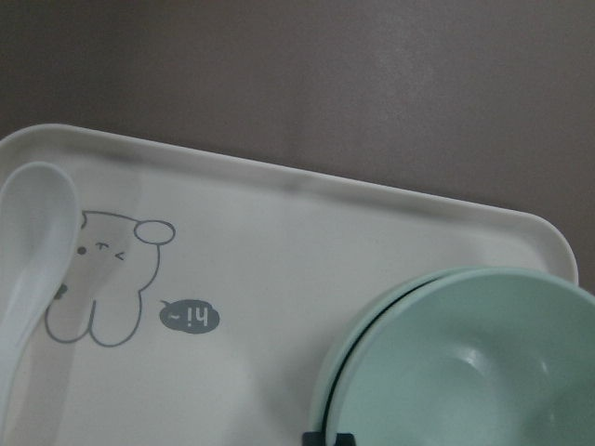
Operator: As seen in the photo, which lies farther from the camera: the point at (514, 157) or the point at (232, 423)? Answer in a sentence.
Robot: The point at (514, 157) is farther.
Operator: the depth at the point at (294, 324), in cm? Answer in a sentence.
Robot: It's about 22.1 cm away.
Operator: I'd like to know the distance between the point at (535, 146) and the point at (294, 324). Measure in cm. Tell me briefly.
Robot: 17.9 cm or so.
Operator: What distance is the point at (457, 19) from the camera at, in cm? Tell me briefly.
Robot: Somewhere near 25.9 cm.
